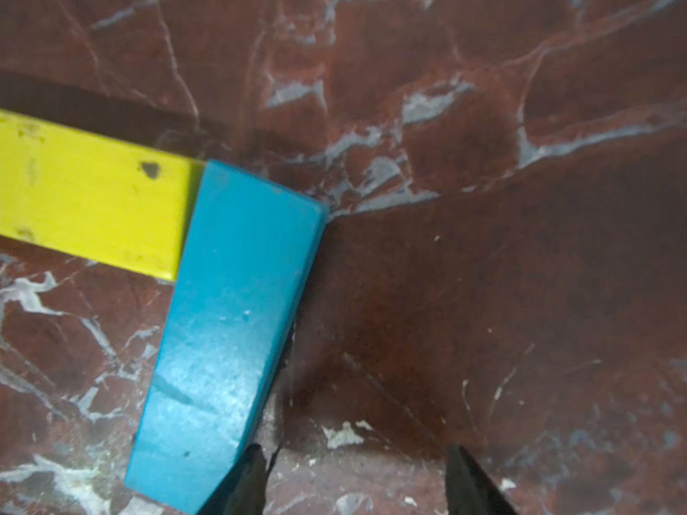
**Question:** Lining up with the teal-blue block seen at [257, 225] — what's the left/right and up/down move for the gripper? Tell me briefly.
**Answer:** Jog 2.3 cm left and 6.1 cm up.

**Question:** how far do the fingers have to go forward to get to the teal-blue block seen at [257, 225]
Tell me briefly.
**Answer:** Close to 1.2 cm.

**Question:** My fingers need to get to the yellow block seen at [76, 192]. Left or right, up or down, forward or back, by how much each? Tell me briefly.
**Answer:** Roughly 6.8 cm left, 6.7 cm up and 1.8 cm forward.

